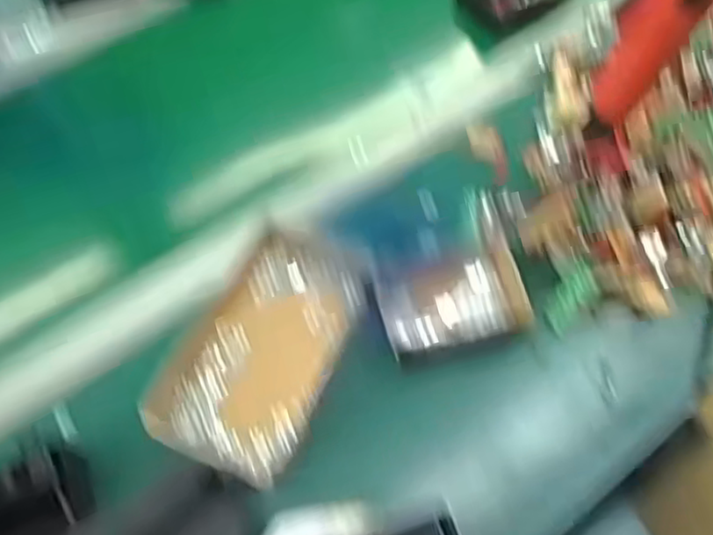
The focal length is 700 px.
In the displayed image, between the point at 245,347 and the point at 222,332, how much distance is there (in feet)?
0.07

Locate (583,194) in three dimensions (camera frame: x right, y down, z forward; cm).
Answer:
(17.6, -5.6, 52.4)

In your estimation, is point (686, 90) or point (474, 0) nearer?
point (686, 90)

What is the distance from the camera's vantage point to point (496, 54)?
70.3cm

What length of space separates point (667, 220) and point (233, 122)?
612mm

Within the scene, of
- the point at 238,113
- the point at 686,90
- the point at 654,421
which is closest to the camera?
the point at 654,421

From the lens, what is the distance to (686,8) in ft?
1.11

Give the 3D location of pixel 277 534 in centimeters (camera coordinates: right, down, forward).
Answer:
(-4.4, 15.4, 42.3)

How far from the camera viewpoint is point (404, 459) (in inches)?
20.05

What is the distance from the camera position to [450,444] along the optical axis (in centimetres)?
51.5

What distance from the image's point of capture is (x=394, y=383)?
525mm

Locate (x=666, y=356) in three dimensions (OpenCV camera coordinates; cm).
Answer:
(22.6, 6.4, 49.7)

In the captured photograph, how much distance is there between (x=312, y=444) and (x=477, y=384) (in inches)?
5.06

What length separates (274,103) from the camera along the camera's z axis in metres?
0.96

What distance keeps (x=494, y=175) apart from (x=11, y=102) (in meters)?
0.53

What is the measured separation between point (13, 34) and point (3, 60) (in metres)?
0.03

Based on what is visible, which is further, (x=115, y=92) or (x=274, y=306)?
(x=115, y=92)

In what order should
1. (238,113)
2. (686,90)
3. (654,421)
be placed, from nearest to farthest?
(654,421) < (686,90) < (238,113)

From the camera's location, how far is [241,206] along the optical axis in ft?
3.39

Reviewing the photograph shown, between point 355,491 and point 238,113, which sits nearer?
point 355,491

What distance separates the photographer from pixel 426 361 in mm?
531

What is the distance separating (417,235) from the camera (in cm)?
57.7

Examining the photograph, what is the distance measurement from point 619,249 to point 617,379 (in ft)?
0.31
